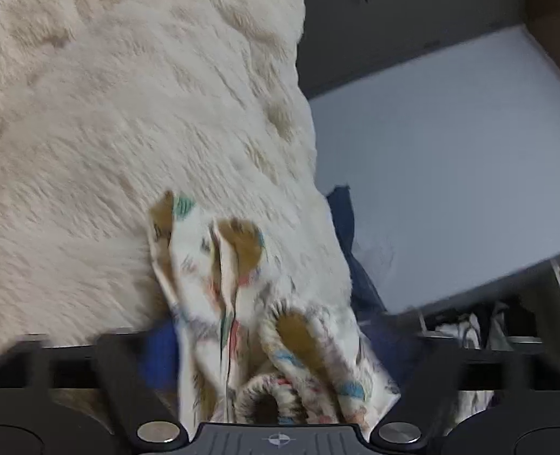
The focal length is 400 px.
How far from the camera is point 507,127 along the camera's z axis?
1970 mm

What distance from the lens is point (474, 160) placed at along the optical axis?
6.499 ft

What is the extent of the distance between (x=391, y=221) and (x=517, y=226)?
65.4 cm

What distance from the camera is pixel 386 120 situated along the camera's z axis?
229.3 cm

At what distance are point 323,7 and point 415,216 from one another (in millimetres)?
1224

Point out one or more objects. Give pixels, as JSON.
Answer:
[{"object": "shaggy cream blanket", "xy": [66, 94]}, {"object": "bunched garment", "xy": [239, 300]}]

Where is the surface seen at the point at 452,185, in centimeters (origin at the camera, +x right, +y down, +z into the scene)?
(88.8, -21.3, 197.9)

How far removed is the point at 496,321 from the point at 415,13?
1754 millimetres

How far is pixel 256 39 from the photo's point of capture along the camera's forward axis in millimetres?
467

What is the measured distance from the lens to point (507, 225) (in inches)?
70.18

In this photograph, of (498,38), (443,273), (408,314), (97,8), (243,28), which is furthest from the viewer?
(498,38)

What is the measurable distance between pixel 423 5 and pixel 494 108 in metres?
0.73

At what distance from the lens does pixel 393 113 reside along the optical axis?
2.29 metres

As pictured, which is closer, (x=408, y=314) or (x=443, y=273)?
(x=408, y=314)

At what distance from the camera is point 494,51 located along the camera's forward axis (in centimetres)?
217.3

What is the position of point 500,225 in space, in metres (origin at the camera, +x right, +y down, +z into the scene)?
(1.080, -0.008, 1.801)

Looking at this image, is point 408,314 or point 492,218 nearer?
point 408,314

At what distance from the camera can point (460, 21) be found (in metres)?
2.13
